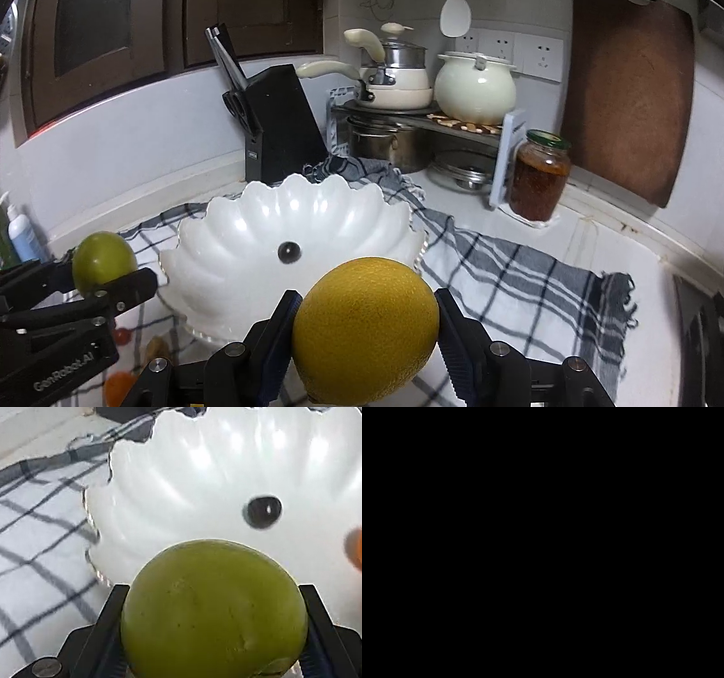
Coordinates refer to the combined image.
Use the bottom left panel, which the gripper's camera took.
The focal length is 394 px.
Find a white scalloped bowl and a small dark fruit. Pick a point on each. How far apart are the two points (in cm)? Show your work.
White scalloped bowl: at (192, 457), depth ≈ 35.5 cm
Small dark fruit: at (264, 511), depth ≈ 31.0 cm
Gap in the image plane ≈ 7.6 cm
Depth gap = 35.5 − 31.0 = 4.5 cm
Distance = √(gap in the image plane² + depth gap²) = √(7.6² + 4.5²) = 8.8 cm
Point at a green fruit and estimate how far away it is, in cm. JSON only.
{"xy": [214, 628], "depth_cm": 8.2}
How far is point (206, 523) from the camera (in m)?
0.33
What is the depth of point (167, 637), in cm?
8.4
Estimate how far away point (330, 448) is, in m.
0.37
